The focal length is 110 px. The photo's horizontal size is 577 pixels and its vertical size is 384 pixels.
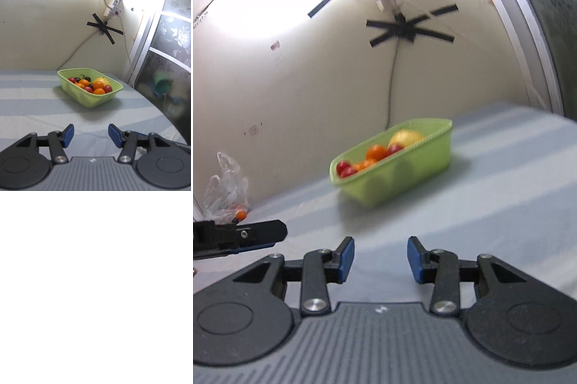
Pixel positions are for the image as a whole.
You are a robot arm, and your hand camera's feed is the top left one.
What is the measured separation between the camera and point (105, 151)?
0.187 metres

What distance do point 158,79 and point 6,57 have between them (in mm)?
769

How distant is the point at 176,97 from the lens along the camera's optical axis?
1.514 feet

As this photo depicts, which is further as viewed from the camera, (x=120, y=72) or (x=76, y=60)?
(x=120, y=72)

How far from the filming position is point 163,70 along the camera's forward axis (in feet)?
1.700

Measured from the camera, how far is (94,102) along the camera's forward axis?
25.6 cm

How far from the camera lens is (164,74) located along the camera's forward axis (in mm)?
513

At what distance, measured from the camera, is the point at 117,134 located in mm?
104

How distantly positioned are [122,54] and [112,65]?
0.320ft

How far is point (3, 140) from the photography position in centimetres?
12.9

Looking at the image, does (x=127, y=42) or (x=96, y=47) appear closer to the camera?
(x=96, y=47)

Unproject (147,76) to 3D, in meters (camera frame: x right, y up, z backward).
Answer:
(0.317, 0.121, -0.612)

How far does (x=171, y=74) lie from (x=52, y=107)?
1.890 feet

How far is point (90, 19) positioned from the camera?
417 mm

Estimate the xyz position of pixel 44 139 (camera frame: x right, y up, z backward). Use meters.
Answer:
(-0.044, -0.038, -0.081)

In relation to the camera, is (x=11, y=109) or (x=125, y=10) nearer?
(x=11, y=109)
